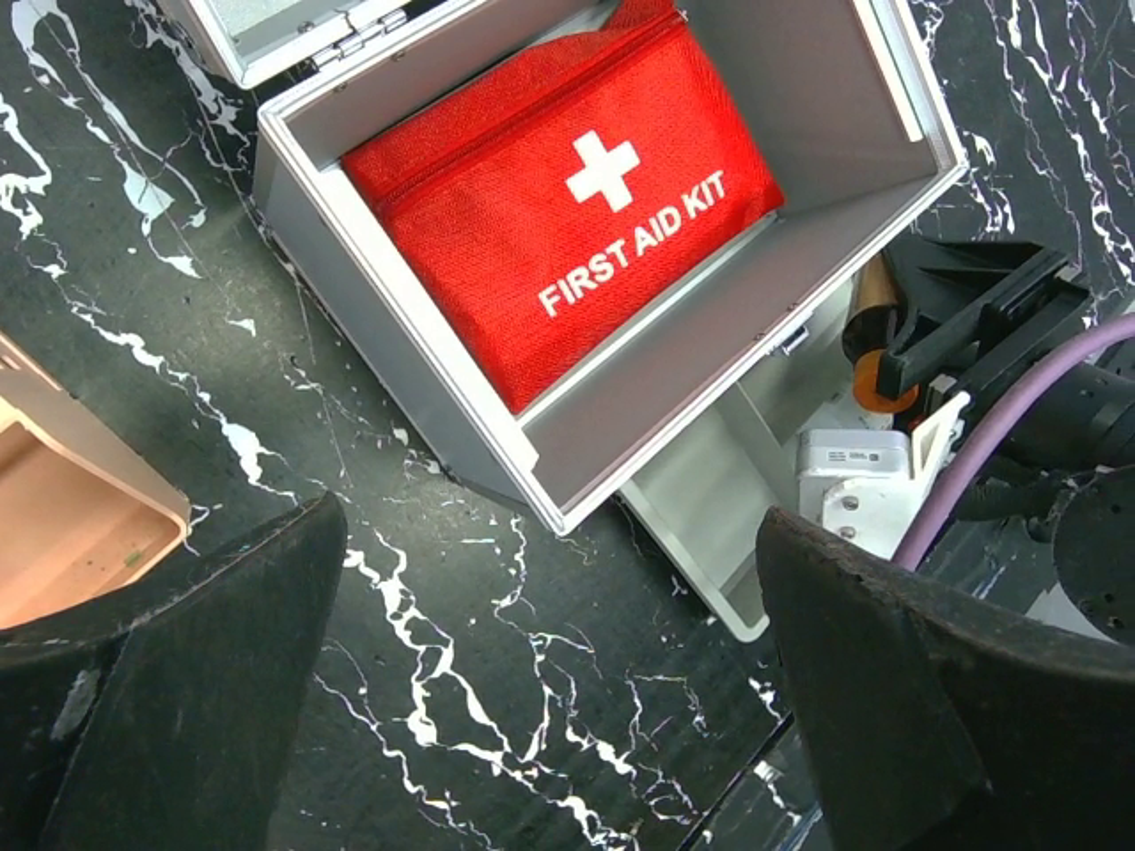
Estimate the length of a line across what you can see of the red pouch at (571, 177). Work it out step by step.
Actual span ~ 12.8 cm
Edge pixels: (496, 67), (654, 297)
Span in pixels = sqrt((654 - 496)**2 + (297 - 67)**2) = 279 px
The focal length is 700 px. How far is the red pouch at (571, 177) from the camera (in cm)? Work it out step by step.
Distance = focal length * actual span / span in pixels = 700 * 12.8 / 279 = 32.1 cm
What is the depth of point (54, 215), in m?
0.27
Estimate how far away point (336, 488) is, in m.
0.32
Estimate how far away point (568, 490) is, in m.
0.25
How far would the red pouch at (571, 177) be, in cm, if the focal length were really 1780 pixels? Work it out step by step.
Distance = focal length * actual span / span in pixels = 1780 * 12.8 / 279 = 81.7 cm
